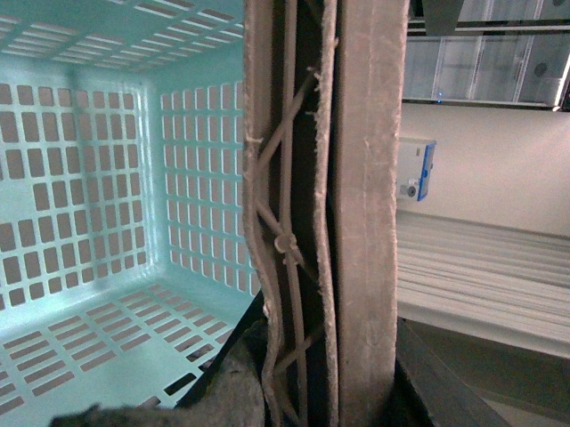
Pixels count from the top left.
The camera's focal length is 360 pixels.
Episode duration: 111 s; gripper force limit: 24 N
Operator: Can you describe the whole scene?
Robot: A tall, worn gripper part with frayed edges and crossing ribs fills the centre of the frame. To its left is the inside of a pale teal plastic basket with rows of rectangular openings. To its right are whitish surfaces, a small white and blue object, and some grey panels near the top.
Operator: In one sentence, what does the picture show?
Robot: A worn, brownish gripper part runs down the middle of the view, with a light teal slotted basket on the left and pale surfaces on the right.
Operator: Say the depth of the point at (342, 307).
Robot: Somewhere near 7.4cm.
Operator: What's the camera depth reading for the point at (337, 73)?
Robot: 7.4cm.
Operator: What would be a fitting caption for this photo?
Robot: A wrist camera's close view of a gripper beside a pale mint plastic basket.
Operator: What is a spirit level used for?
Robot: A spirit level is used to check whether a surface is perfectly horizontal or vertical.
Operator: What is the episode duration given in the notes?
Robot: The episode duration is 111 s.
